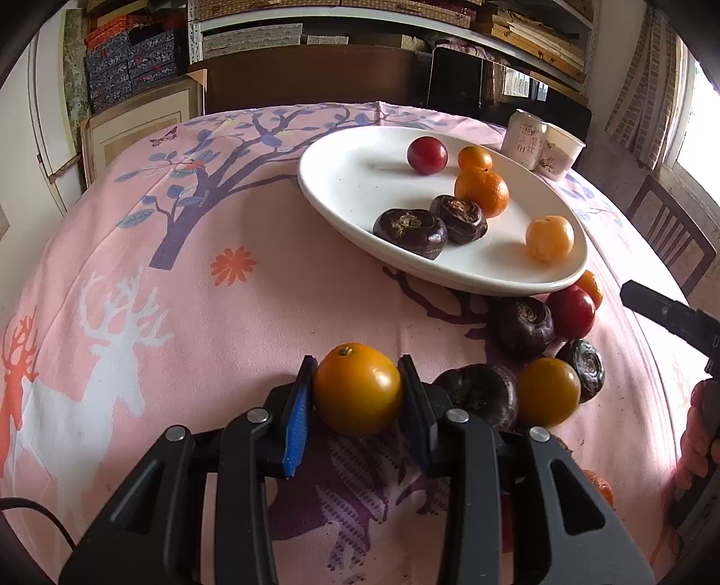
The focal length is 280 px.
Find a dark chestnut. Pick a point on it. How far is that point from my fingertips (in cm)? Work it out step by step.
Where the fingertips would meet: pixel (355, 368), depth ~ 13.1 cm
Dark chestnut: pixel (418, 232), depth ~ 15.4 cm
Forward = object depth - fingertip depth = 15.4 - 13.1 = 2.3 cm
Right of the fingertips ~ 3.6 cm
Down from the fingertips ~ -7.1 cm
Distance = sqrt(forward**2 + right**2 + down**2) = sqrt(2.3**2 + 3.6**2 + (-7.1)**2) = 8.3 cm
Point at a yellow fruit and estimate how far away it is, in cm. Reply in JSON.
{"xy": [356, 384], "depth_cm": 9.1}
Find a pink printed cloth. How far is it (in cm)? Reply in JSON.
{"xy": [183, 291], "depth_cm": 15.1}
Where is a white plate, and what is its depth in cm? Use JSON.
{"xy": [356, 173], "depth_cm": 23.9}
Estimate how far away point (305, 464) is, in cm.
10.1
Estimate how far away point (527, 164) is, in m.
0.331
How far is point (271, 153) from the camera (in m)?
0.277
